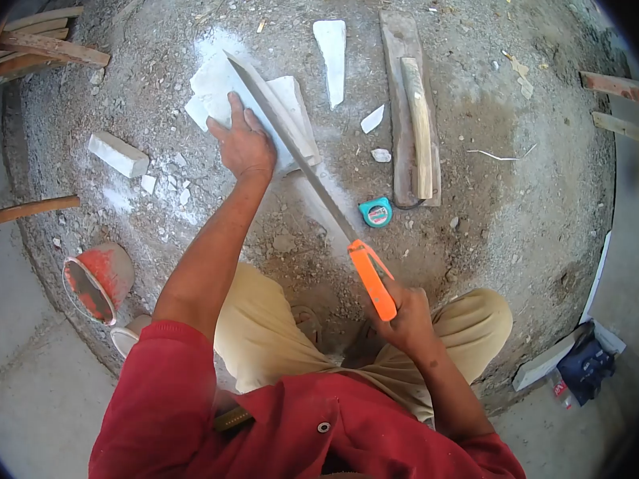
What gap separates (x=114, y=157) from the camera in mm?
464

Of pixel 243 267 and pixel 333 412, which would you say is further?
pixel 243 267

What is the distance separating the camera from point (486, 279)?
1.976 ft

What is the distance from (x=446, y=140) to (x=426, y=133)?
100 mm

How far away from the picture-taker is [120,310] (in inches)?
31.33

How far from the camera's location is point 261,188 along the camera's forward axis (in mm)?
364

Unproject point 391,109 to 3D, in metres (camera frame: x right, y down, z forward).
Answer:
(0.161, -0.282, 0.467)

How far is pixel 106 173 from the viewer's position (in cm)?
56.3

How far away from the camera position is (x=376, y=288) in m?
0.314

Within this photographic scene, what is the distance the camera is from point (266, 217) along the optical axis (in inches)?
23.78

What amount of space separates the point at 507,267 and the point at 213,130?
0.824 metres

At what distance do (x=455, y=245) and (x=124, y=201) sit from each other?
3.235 feet

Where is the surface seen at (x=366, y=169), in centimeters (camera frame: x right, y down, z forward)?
(10.7, -15.8, 53.0)

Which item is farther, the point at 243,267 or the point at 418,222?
the point at 418,222

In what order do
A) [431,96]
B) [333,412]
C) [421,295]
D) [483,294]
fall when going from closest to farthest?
[333,412]
[421,295]
[483,294]
[431,96]

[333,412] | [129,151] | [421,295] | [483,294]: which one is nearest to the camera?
[333,412]

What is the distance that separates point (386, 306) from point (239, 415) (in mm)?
224

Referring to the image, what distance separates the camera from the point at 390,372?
1.395ft

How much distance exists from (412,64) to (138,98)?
70.4cm

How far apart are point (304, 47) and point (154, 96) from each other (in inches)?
16.56

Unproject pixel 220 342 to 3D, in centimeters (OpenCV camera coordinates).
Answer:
(-17.2, 18.1, 37.7)

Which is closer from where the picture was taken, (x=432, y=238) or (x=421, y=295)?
(x=421, y=295)

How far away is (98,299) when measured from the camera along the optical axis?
61.8 centimetres
